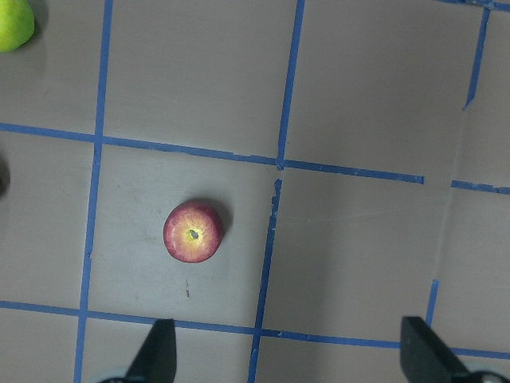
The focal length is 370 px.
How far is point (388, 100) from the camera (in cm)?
48.7
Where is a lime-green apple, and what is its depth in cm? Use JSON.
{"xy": [17, 15], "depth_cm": 41.7}
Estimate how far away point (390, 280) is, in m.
0.515
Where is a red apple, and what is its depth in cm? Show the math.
Location: (194, 227)
Edges: (193, 201), (193, 262)
Size in pixels = 262 - 201 = 61 px
Actual size: about 7.3 cm
Depth = focal length * actual size / size in pixels = 370 * 7.3 / 61 = 44.3 cm
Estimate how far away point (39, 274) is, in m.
0.497
